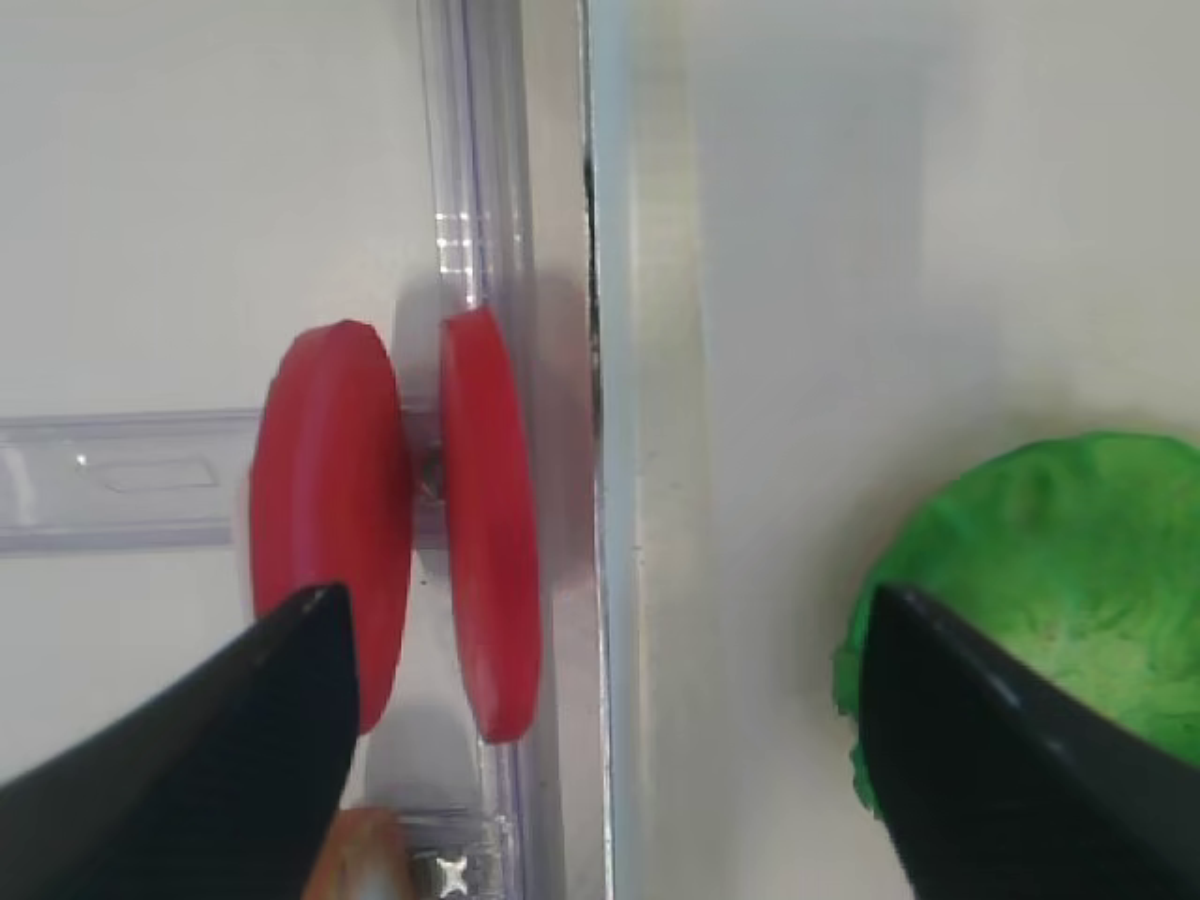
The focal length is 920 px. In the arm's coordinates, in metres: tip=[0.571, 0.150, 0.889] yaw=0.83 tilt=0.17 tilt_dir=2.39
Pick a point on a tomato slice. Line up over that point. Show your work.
Tomato slice: pixel (490, 492)
Going straight down, the gripper lands at: (600, 435)
Gap right in the picture ≈ -0.019 m
Gap up in the picture ≈ 0.009 m, ignoring height (the point only appears below the landing spot because of the viewpoint)
Picture right, in the arm's axes = (cos(yaw), sin(yaw)) = (cos(0.83), sin(0.83)) = (0.675, 0.738)
Picture up, in the arm's axes = (-sin(yaw), cos(yaw)) = (-0.738, 0.675)
Move = gap right × picture right + gap up × picture up = -0.019 × (0.675, 0.738) + 0.009 × (-0.738, 0.675) = (-0.019, -0.008) m
Goal = tip + move = (0.571, 0.150) + (-0.019, -0.008) = (0.552, 0.142) m
Length of the move = √((-0.019)² + (-0.008)²) = 0.021 m
Lined up before moving (within 0.02 m)? 0.021 ≥ 0.02, so no
